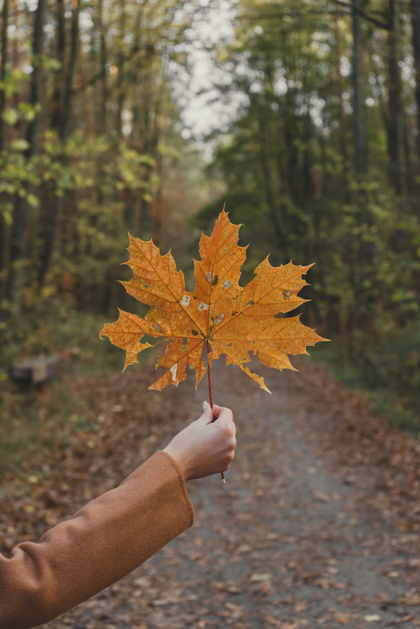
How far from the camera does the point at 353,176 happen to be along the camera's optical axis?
467 inches

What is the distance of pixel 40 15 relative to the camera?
31.2 feet

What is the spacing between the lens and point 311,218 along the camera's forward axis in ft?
62.1

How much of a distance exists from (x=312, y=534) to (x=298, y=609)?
4.53 feet

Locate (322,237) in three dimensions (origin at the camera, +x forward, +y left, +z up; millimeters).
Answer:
(16250, -3551, 2427)

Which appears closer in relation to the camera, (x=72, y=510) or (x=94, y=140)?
(x=72, y=510)

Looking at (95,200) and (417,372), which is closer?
(417,372)

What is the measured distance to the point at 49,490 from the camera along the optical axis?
19.3 ft

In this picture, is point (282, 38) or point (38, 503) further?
point (282, 38)

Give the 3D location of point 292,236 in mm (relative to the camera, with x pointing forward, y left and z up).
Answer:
(17656, -2824, 2666)

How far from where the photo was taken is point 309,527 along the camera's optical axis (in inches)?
212

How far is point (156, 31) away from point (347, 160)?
30.0 ft

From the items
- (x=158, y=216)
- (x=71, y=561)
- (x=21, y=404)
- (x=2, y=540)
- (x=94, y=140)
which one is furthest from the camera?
(x=158, y=216)

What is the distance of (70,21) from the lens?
13.0 m

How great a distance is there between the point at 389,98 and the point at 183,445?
1789 cm

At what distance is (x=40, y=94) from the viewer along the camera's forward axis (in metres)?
9.98

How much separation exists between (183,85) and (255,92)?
3025 millimetres

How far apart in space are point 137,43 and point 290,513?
11.4m

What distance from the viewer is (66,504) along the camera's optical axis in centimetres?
566

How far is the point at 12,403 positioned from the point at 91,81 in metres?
7.49

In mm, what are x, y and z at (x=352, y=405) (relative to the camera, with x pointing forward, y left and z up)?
(10086, -2779, -1777)

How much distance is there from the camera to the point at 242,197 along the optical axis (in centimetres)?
2177

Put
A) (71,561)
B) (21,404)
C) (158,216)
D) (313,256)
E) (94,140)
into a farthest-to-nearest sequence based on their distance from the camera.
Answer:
(158,216) → (313,256) → (21,404) → (94,140) → (71,561)
